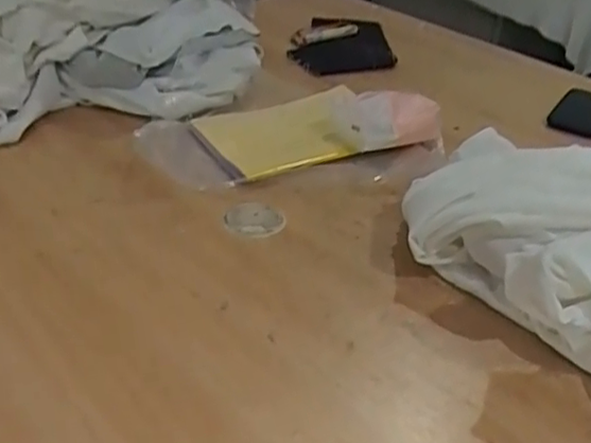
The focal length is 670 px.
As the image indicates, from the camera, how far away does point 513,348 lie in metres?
0.571

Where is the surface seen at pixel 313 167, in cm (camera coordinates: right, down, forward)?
(2.2, -6.4, 79.4)

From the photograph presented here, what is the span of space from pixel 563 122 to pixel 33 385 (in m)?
0.742

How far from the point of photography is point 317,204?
2.510 feet

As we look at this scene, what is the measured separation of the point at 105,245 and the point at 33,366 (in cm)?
17.4

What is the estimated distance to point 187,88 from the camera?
0.897 meters

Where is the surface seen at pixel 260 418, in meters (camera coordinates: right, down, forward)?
(-0.027, 0.150, 0.508)

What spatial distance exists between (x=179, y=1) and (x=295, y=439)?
0.702 metres

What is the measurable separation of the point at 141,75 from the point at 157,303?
0.361 metres

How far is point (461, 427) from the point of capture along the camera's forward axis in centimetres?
50.0

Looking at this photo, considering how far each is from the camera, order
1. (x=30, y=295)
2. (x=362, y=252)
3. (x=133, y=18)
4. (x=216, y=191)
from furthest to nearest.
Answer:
(x=133, y=18)
(x=216, y=191)
(x=362, y=252)
(x=30, y=295)

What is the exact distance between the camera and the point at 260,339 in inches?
22.52

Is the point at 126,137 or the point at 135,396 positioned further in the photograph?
the point at 126,137

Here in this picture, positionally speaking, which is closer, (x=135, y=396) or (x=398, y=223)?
(x=135, y=396)

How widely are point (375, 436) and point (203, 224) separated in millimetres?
312

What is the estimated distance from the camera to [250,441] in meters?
0.488

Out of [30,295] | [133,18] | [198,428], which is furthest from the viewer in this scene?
[133,18]

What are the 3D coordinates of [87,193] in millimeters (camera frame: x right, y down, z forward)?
(-224, -30, 727)

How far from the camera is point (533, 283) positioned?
0.512m

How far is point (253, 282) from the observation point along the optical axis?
2.077 feet

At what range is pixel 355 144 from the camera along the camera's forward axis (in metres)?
0.806

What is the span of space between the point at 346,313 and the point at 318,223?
154 millimetres

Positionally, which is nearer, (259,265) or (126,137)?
(259,265)
